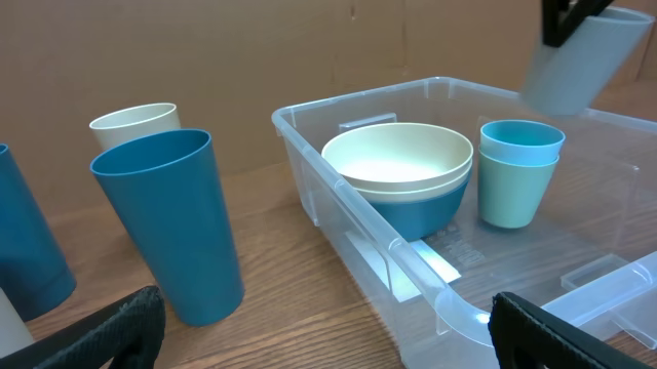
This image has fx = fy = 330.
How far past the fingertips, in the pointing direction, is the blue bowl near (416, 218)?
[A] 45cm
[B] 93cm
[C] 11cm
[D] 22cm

D

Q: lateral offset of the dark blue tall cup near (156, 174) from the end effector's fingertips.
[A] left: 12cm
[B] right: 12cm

A

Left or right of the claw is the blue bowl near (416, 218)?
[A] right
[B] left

A

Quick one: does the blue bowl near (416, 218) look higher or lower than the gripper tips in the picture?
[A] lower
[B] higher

B

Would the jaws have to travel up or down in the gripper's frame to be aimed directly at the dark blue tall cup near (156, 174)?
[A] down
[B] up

A

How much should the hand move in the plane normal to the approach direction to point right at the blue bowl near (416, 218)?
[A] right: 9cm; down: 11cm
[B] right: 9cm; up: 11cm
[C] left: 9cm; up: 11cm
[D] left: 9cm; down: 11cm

A

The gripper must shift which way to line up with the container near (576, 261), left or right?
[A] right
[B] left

A

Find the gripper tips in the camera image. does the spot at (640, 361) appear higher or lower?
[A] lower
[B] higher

A

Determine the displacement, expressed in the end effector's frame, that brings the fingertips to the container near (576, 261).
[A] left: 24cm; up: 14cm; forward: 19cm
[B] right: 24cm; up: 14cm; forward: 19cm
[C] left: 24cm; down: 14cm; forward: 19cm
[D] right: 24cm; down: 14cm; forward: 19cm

D

